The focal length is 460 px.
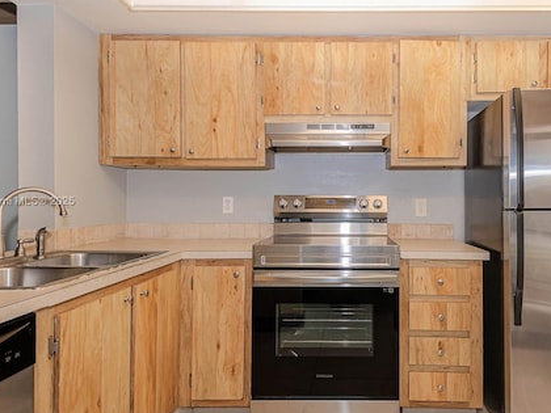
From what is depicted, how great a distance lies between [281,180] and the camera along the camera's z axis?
122 inches

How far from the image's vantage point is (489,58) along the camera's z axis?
2582 millimetres

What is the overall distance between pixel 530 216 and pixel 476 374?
0.90 m

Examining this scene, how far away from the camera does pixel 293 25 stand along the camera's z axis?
263 centimetres

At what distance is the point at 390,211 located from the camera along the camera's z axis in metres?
3.00

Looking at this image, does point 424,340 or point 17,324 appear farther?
point 424,340

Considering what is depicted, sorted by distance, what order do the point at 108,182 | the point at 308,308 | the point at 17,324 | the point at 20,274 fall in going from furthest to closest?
the point at 108,182, the point at 308,308, the point at 20,274, the point at 17,324

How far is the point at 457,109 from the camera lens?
260cm

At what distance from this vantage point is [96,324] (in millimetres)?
1684

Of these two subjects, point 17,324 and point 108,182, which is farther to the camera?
point 108,182

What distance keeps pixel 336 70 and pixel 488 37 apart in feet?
3.05

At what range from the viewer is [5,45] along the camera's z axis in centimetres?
255

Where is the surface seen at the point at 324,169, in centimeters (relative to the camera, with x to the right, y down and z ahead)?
(34, -25, 305)

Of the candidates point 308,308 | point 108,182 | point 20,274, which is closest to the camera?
point 20,274

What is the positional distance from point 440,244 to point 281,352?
43.9 inches

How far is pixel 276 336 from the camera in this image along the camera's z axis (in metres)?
2.41

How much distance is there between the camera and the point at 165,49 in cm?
282

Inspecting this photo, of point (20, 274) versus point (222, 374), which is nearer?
point (20, 274)

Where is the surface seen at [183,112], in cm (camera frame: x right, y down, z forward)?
(-54, -57, 281)

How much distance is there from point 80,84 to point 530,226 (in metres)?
2.49

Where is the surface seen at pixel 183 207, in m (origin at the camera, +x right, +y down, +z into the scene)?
(-0.62, 0.01, 3.20)

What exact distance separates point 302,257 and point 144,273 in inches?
30.4

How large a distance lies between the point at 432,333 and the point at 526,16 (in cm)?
179
